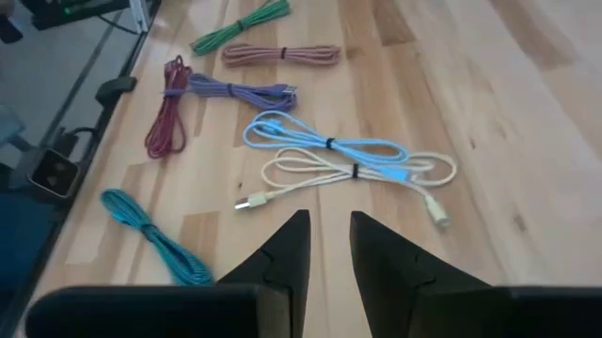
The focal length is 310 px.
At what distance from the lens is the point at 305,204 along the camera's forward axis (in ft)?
0.89

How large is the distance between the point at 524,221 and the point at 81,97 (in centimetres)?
56.4

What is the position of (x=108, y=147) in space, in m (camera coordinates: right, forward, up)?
(-0.237, 0.374, 0.028)

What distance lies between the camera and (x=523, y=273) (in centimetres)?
20.5

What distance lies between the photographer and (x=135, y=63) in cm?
47.2

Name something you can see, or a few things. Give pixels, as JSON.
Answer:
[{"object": "light blue cable", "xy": [324, 141]}, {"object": "cream cable", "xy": [362, 174]}]

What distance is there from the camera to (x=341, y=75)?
35.1cm

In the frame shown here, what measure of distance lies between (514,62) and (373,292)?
329 mm

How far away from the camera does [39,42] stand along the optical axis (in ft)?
1.98

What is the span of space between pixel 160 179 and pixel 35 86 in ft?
1.21

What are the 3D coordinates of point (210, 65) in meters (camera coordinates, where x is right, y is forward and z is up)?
(-0.127, 0.423, 0.147)

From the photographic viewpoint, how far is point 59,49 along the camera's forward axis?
564 millimetres

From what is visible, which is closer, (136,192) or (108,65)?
(136,192)

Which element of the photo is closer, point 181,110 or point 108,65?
point 181,110

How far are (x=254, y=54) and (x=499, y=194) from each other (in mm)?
313

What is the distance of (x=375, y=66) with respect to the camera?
13.67 inches

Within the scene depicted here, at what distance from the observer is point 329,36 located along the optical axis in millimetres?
398

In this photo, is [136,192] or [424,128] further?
[136,192]
